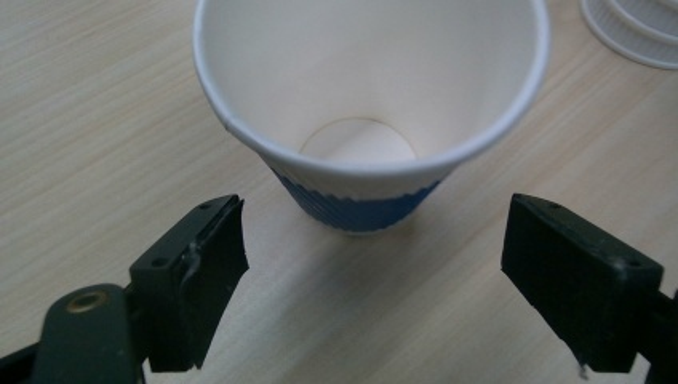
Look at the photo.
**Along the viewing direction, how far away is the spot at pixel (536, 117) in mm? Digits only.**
172

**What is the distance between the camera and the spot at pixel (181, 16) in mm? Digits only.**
198

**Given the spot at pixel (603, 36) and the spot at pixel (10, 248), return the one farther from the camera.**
spot at pixel (603, 36)

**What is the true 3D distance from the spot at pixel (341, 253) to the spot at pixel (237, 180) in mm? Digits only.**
59

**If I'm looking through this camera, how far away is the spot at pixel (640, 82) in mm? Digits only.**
179

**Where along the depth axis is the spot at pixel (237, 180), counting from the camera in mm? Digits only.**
162

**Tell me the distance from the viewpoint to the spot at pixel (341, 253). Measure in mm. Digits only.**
149

